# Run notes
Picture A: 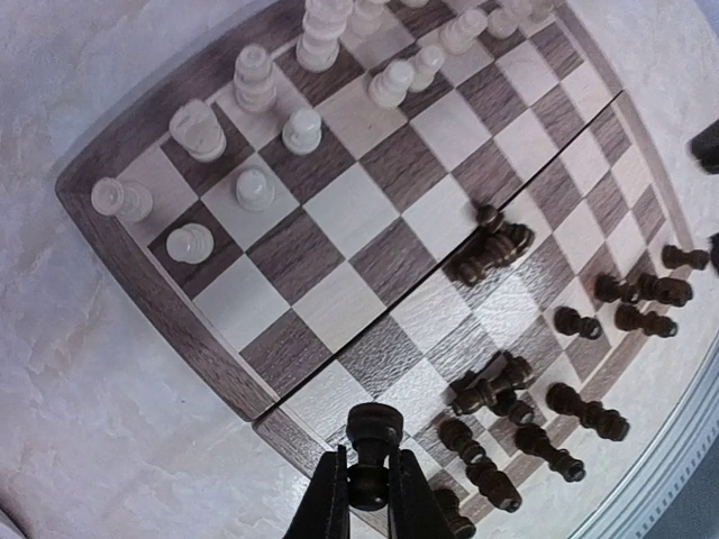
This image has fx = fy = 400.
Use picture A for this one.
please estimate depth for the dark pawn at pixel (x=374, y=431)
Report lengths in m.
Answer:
0.093 m.
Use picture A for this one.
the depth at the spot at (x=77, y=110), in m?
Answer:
0.158 m.
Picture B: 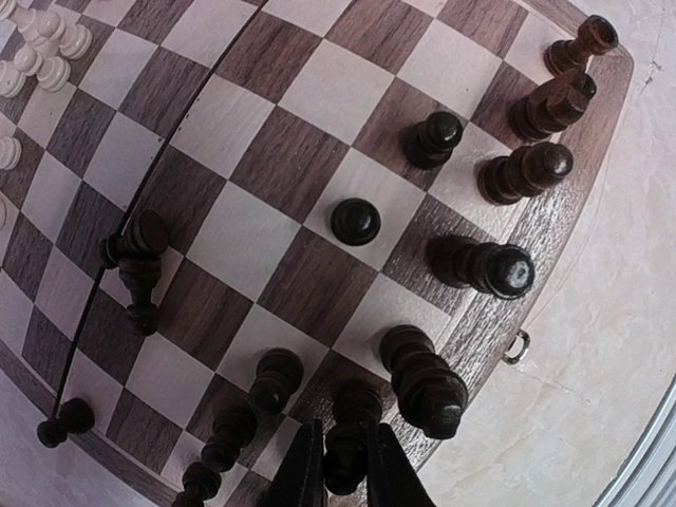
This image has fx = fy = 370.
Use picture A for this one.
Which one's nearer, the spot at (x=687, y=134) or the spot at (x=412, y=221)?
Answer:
The spot at (x=412, y=221).
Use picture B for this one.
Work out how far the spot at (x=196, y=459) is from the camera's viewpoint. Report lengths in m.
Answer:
0.127 m.
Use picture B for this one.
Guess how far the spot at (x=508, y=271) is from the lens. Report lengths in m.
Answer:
0.075 m.
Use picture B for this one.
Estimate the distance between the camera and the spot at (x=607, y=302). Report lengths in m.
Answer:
0.145 m.
